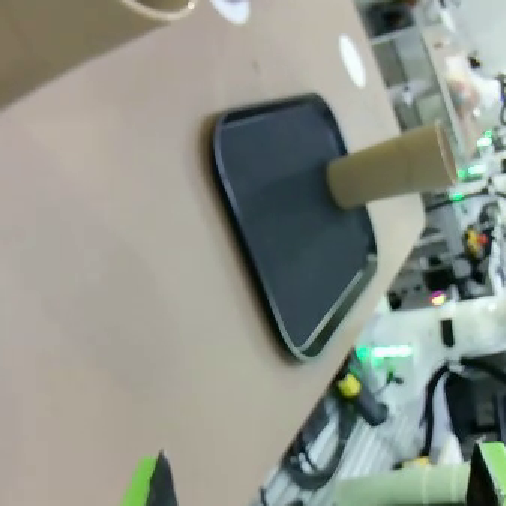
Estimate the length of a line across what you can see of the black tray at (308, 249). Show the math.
Actual size ≈ 26.1 cm
Opposite edges: (261, 105), (336, 325)
Apparent size = √((336 − 261)² + (325 − 105)²) = 232 px
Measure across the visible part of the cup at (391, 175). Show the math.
Actual size ≈ 7.0 cm
Opposite edges: (384, 141), (396, 195)
Apparent size = √((396 − 384)² + (195 − 141)²) = 55 px
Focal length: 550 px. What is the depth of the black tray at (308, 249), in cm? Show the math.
Distance = focal length × actual size / apparent size = 550 × 26.1 / 232 = 61.9 cm
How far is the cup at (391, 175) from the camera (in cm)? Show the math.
Distance = focal length × actual size / apparent size = 550 × 7.0 / 55 = 70.0 cm
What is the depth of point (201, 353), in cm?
42.1
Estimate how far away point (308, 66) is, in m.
0.742
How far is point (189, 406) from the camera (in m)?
0.397
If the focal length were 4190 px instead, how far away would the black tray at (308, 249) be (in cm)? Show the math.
Distance = focal length × actual size / apparent size = 4190 × 26.1 / 232 = 471.4 cm
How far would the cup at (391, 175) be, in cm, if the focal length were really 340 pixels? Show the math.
Distance = focal length × actual size / apparent size = 340 × 7.0 / 55 = 43.3 cm
